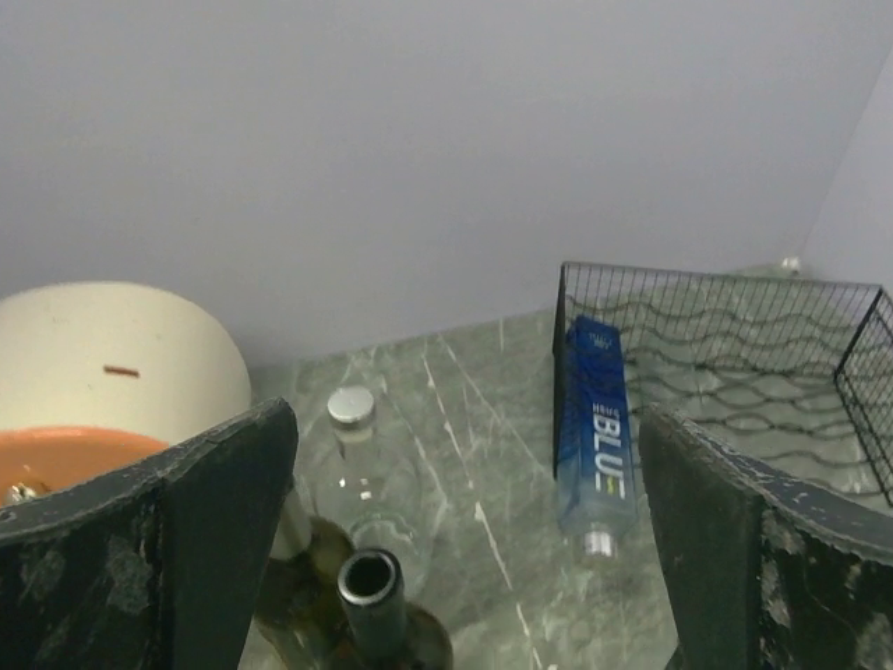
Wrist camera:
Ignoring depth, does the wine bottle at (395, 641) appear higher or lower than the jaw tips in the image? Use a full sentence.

The wine bottle at (395, 641) is lower in the image.

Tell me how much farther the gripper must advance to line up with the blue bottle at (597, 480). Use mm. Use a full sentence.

In the pointing direction, the distance still to close between the jaws and the blue bottle at (597, 480) is 172 mm.

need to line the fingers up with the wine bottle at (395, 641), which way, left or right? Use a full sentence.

From the hand's current position, the wine bottle at (395, 641) is to the left.

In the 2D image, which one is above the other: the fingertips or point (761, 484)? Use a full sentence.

The fingertips appear above point (761, 484) in the 2D image.

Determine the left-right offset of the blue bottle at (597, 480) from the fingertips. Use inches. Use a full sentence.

Laterally, the blue bottle at (597, 480) lies away from the gripper tips by 4.1 in right.

